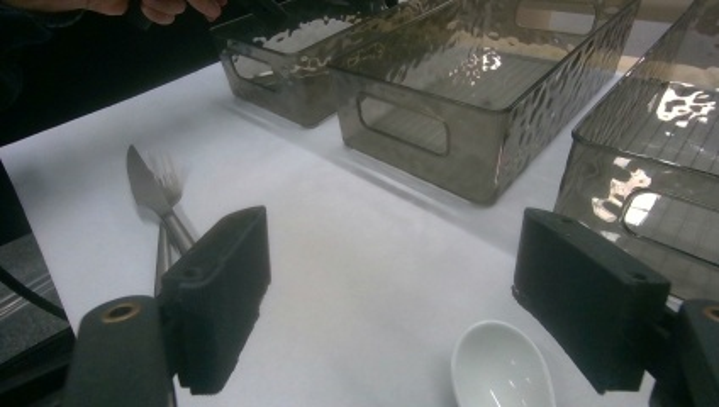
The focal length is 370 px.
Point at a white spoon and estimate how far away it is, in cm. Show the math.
Pixel: (501, 372)
Opposite edges: (451, 363), (545, 363)
Span in pixels = 545 − 451 = 94 px
True span ≈ 4.1 cm
Distance from the camera = focal length × true span ÷ span in pixels = 370 × 4.1 ÷ 94 = 16.1 cm
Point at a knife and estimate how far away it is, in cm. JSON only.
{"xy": [148, 194], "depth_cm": 30.4}
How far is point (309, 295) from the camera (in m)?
0.23
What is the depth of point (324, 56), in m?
0.34
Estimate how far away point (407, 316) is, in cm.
20.7
